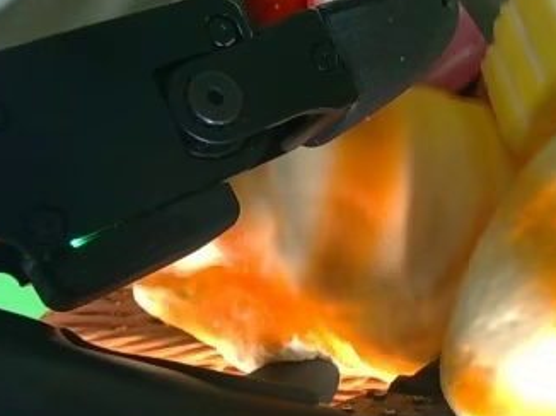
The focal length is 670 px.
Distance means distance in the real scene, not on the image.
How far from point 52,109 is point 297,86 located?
0.098ft

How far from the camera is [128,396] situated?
63 millimetres

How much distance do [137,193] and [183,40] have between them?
0.020 m

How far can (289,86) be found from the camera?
0.087 m

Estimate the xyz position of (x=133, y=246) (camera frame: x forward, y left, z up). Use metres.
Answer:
(0.081, 0.017, -0.005)

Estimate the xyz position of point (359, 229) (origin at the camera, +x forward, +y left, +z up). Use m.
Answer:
(0.112, -0.014, -0.004)

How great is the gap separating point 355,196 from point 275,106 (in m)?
0.031

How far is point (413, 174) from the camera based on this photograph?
11.1cm

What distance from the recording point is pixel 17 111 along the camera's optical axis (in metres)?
0.073

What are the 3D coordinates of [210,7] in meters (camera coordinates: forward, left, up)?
(0.085, 0.008, 0.024)

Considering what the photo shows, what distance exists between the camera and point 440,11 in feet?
0.336

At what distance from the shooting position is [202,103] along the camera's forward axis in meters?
0.080

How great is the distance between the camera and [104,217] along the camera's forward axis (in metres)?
0.076

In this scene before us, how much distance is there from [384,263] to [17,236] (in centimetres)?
6.0

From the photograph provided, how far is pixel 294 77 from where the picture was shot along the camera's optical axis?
0.088 meters

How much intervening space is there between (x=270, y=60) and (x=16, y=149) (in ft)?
0.105

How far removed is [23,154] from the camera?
0.073 m
